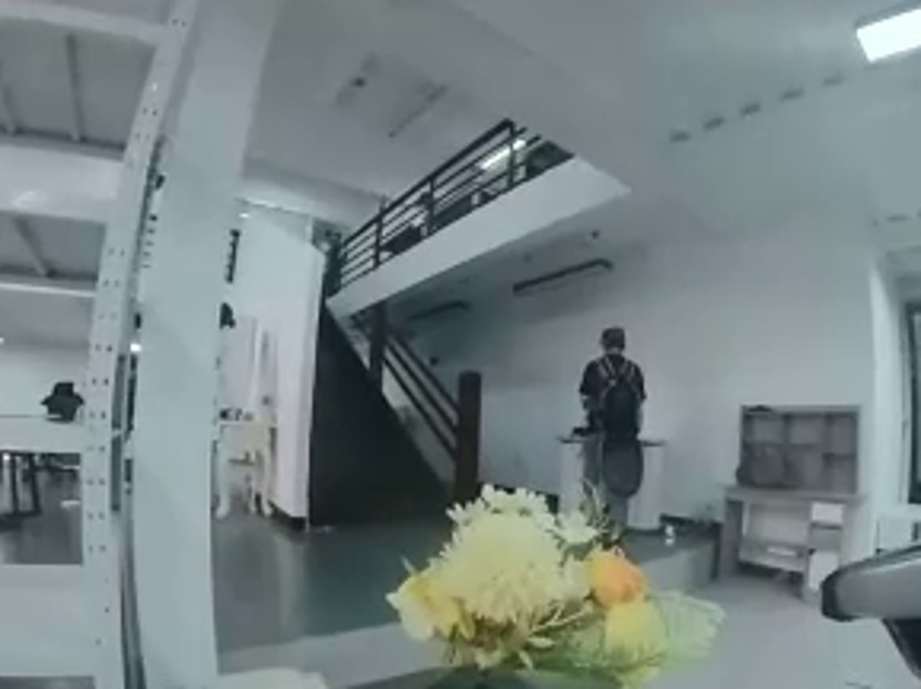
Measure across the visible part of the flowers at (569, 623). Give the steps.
Real span ~ 13.0 cm
Endpoints: (449, 537), (649, 680)
Span in the image = sqrt((649 - 449)**2 + (680 - 537)**2) = 246 px
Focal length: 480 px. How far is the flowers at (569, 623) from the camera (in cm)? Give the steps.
Distance = focal length * real span / span in the image = 480 * 13.0 / 246 = 25.4 cm
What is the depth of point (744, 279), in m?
3.541
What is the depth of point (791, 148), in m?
2.505
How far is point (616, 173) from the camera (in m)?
2.673
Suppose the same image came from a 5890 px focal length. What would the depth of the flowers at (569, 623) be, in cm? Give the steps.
Distance = focal length * real span / span in the image = 5890 * 13.0 / 246 = 311.3 cm
